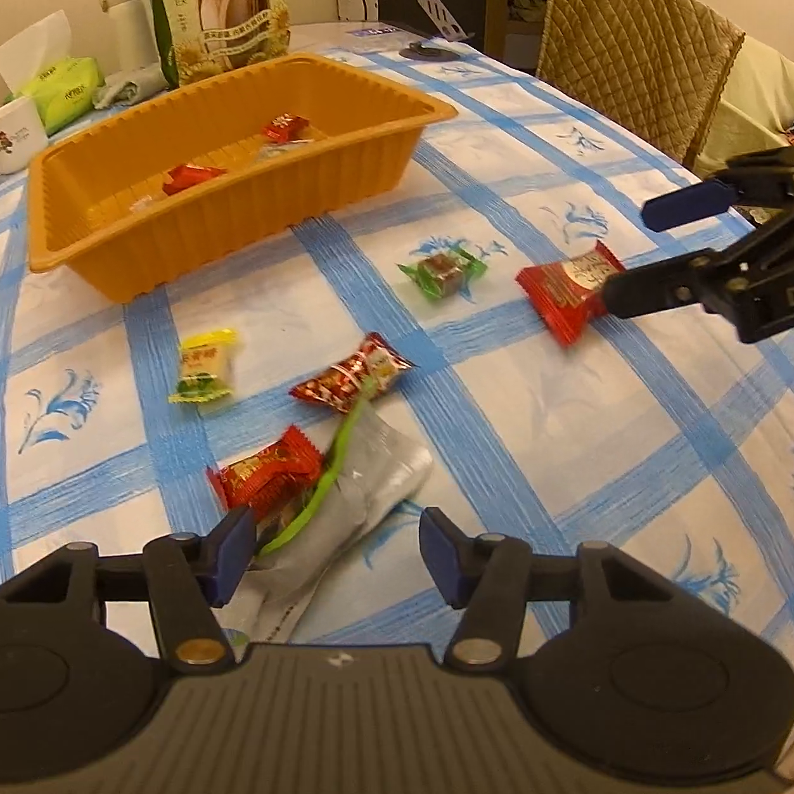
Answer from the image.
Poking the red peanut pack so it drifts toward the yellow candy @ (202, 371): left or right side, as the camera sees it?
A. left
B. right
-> B.
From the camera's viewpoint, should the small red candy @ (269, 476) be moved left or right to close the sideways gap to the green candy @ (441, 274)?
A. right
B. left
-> A.
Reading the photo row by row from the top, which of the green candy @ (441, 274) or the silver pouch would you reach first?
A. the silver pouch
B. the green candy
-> B.
